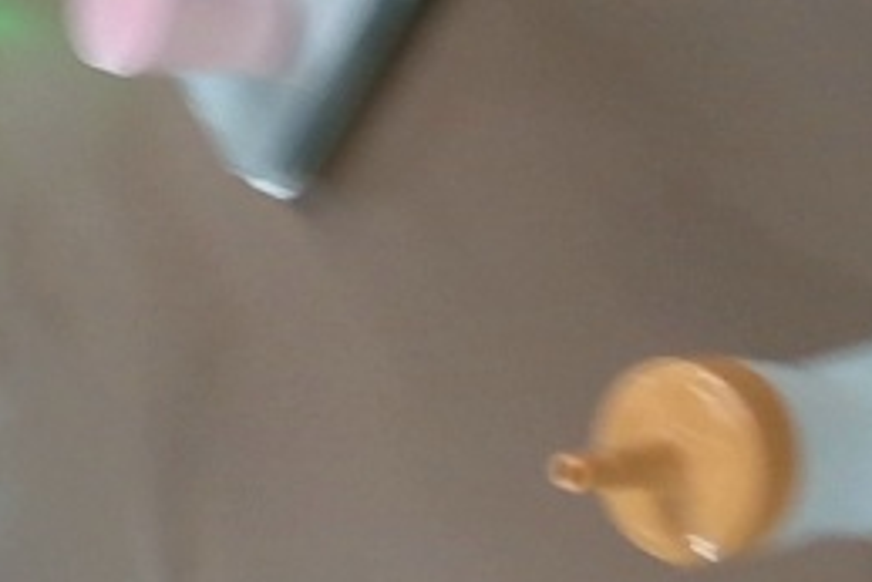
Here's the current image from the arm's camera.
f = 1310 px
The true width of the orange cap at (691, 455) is 5.7 cm.
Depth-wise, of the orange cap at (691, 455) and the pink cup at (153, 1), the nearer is the orange cap.
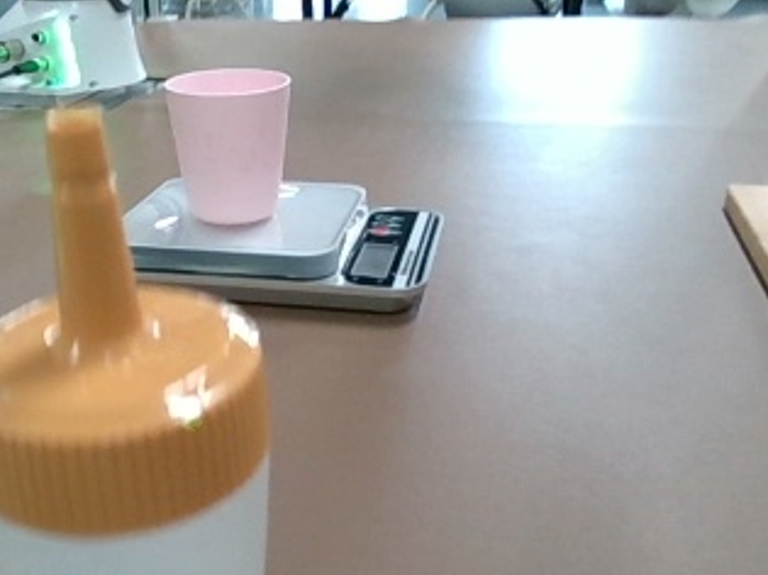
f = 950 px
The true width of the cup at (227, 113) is 6.4 cm.
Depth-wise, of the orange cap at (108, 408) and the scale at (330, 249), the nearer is the orange cap.
